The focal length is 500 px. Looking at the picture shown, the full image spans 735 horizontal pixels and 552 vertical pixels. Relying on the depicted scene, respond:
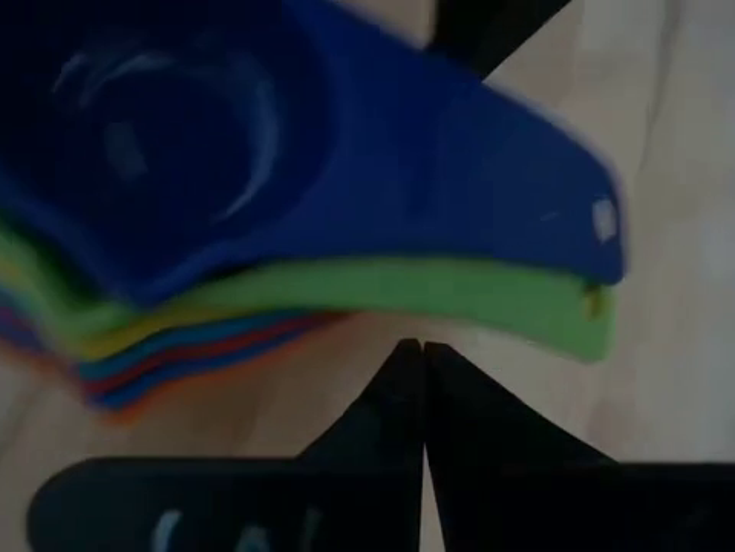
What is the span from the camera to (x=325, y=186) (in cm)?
7.4

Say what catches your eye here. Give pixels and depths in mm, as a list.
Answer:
- green handle (504, 299): 88 mm

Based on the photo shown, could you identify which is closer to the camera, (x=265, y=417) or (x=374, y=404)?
(x=374, y=404)

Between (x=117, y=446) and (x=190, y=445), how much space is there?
0.017m

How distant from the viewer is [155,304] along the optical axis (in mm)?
68

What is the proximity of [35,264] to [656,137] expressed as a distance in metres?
0.240

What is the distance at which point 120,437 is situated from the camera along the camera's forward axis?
12.0 centimetres

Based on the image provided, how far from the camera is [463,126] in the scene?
88mm

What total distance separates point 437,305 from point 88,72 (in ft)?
0.222

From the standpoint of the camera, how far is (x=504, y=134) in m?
0.094

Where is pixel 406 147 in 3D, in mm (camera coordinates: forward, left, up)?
(82, -6, 21)

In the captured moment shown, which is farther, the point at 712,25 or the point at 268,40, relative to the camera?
the point at 712,25

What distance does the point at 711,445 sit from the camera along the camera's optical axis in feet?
0.629

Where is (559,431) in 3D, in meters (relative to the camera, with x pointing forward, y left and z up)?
(0.065, -0.026, -0.021)

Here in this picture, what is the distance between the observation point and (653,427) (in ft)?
0.599

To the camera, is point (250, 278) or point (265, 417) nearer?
point (250, 278)

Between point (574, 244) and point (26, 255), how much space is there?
0.307ft

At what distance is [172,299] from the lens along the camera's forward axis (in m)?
0.069
